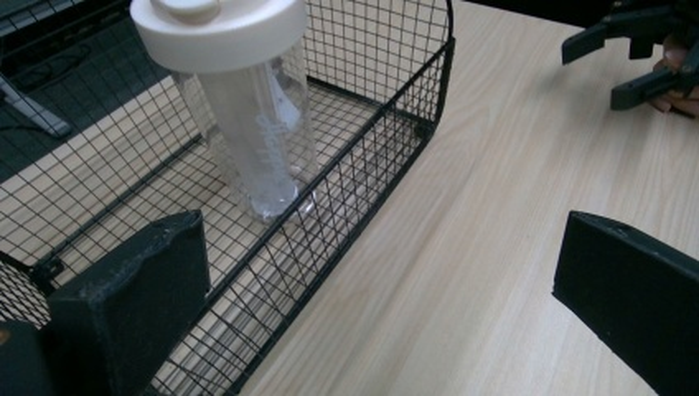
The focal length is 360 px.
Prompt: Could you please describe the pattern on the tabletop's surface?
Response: The tabletop has a pale wood-grain pattern with fine streaks running along it.

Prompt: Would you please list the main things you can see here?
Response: I can see a clear container with a white lid, a black wire basket, a light wooden tabletop, and black gripper jaws.

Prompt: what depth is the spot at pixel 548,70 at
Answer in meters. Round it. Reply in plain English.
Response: Estimated at 0.41 metres.

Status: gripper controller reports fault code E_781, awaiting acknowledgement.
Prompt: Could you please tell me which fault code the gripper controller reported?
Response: The fault code is E_781.

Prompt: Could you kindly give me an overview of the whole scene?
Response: A black wire mesh basket sits on a light wood-grain table, with a clear container topped by a white lid standing inside it. Dark gripper jaws show at the left and right edges of the view. Another black, jaw-like object and part of what looks like a hand are at the upper right.

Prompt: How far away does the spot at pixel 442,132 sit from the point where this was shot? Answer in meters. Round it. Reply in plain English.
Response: Roughly 0.37 metres from the viewpoint.

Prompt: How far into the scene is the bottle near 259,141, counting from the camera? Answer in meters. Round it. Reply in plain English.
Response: I'd estimate 0.21 metres.

